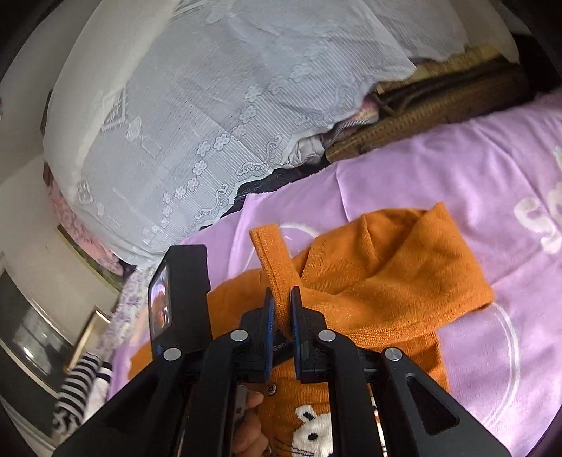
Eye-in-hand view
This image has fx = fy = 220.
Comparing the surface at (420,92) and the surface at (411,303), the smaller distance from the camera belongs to the surface at (411,303).
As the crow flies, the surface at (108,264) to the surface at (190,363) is 166.7cm.
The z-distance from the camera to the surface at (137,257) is 90.8cm.
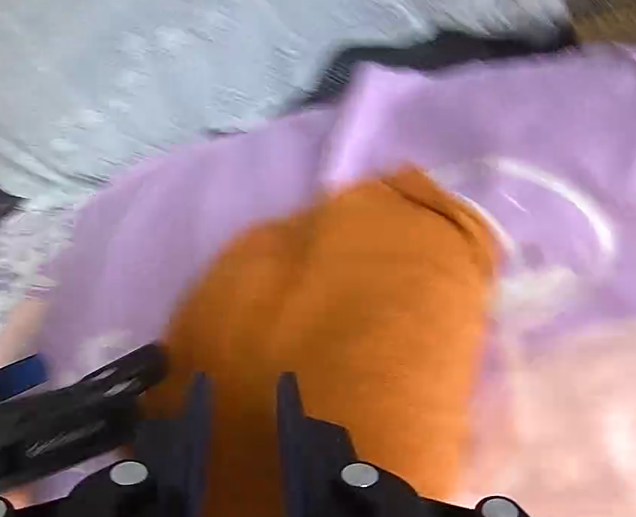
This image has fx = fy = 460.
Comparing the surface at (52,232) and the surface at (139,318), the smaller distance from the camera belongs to the surface at (139,318).
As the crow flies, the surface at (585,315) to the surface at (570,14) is 34.7cm.
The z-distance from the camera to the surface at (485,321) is 19.4cm.
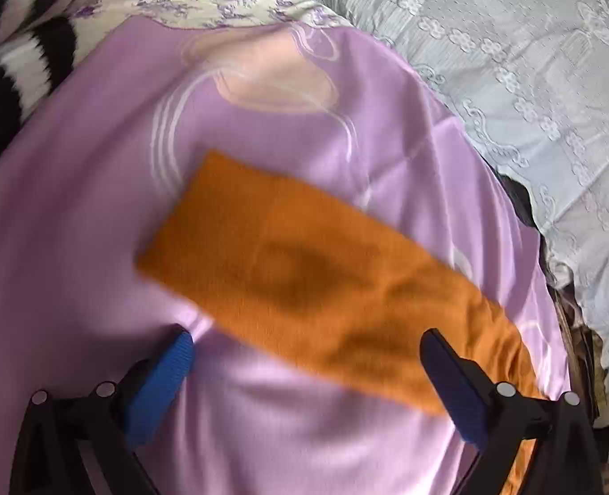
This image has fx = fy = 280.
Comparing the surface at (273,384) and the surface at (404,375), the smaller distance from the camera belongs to the surface at (273,384).
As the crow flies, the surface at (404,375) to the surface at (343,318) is 5.0cm.
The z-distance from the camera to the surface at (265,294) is 11.3cm.
